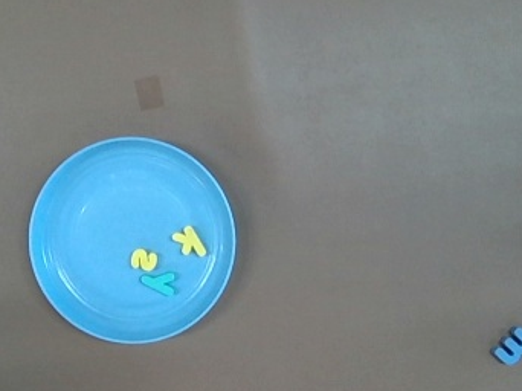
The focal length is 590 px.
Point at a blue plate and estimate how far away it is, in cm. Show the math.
Location: (95, 216)
Edge pixels: (28, 240), (237, 240)
Size in pixels = 237 - 28 = 209 px
Physical size ≈ 20.0 cm
Distance = focal length · physical size / size in pixels = 590 · 20.0 / 209 = 56.5 cm
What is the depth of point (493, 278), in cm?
58.3
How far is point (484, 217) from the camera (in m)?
0.578
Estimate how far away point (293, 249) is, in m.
0.585
